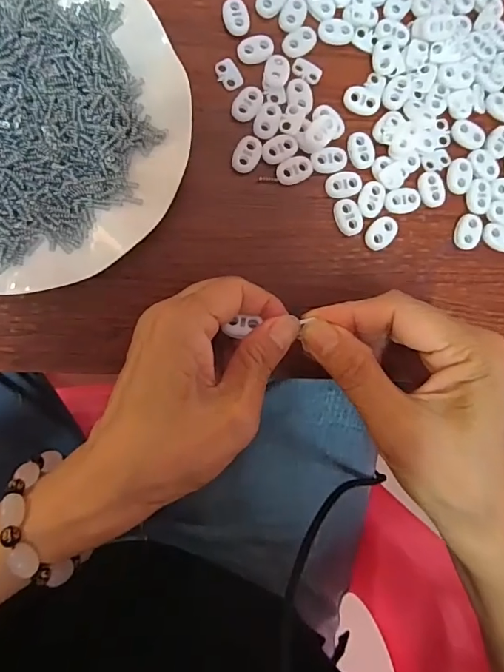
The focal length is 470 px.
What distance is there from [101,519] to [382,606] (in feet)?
1.068

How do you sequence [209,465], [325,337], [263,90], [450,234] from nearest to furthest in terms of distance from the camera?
[209,465], [325,337], [263,90], [450,234]

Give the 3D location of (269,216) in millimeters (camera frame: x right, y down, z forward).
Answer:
(11, -74, 279)

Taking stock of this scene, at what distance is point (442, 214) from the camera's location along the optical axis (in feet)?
0.974

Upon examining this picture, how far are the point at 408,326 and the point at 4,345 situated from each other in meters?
0.213

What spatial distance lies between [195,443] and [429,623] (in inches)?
10.87

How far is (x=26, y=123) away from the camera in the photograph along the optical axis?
0.760 ft

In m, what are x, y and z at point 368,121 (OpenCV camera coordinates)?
(0.074, -0.136, 0.283)

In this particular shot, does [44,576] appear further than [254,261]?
No

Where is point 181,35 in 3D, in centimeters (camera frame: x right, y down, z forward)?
(-4.4, -18.7, 26.4)

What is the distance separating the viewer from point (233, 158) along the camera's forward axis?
0.267 m

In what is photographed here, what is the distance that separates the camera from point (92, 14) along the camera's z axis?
0.232m

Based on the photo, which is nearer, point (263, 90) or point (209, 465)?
point (209, 465)

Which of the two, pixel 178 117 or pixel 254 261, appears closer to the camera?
pixel 178 117

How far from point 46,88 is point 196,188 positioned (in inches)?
3.85

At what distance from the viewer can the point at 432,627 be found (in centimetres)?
36.5

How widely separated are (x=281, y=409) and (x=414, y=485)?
0.688ft

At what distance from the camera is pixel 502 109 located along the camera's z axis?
293 mm

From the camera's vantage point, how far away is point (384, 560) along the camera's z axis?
428 millimetres

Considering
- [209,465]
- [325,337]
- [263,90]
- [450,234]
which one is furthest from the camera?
[450,234]

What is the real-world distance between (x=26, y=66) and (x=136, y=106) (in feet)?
0.201

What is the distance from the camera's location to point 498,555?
0.233 m

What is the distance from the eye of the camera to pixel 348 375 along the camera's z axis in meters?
0.221
